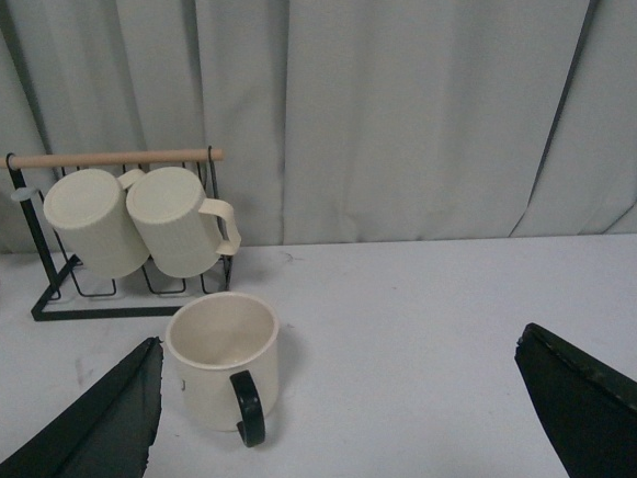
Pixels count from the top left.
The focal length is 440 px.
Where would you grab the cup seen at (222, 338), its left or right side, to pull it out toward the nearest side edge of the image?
Left.
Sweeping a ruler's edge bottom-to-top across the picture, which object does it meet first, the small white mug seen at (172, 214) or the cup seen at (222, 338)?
The cup.
